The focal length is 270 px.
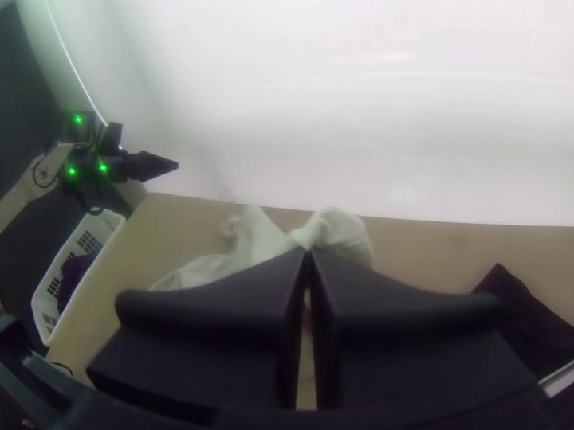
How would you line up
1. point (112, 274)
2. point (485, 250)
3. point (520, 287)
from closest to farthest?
point (520, 287) < point (485, 250) < point (112, 274)

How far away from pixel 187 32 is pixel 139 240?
1.850 feet

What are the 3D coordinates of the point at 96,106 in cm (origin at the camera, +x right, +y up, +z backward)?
(-82.8, 42.8, -89.4)

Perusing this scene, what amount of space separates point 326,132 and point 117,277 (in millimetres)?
653

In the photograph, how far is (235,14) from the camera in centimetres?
40.7

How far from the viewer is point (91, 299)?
0.610 m

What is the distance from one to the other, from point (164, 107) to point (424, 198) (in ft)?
2.426

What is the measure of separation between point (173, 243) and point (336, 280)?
2.165 ft

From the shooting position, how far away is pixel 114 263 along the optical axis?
67.9 cm

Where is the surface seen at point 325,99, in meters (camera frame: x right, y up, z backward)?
(0.071, 0.219, -0.482)

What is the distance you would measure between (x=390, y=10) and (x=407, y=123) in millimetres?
208

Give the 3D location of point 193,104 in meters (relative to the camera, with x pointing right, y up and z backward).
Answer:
(-0.251, 0.281, -0.646)

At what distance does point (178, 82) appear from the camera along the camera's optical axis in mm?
604

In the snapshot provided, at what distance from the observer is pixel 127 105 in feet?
2.575

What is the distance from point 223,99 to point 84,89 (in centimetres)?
82.0

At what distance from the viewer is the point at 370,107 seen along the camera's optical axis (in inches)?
17.90

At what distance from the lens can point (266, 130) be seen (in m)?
0.610

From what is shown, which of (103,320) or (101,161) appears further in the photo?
(103,320)

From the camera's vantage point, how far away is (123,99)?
2.520ft

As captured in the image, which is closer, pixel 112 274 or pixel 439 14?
pixel 439 14

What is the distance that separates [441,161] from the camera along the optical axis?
467 mm

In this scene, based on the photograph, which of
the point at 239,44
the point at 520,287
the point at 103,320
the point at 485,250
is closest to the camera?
the point at 520,287
